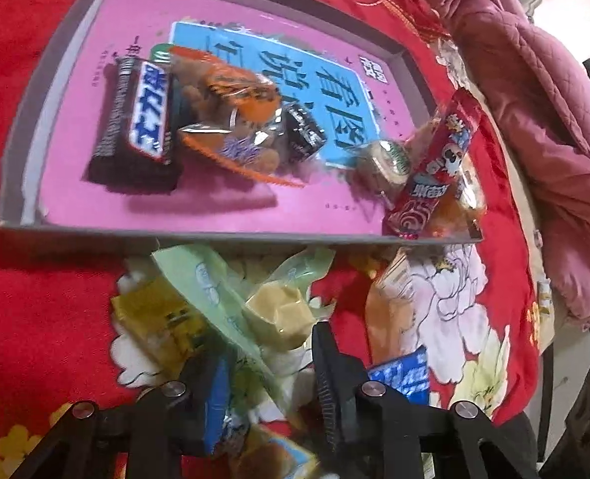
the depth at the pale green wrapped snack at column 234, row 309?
10.9 centimeters

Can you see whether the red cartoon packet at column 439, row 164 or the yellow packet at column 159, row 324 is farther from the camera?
the red cartoon packet

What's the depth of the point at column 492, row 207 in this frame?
34.7 centimeters

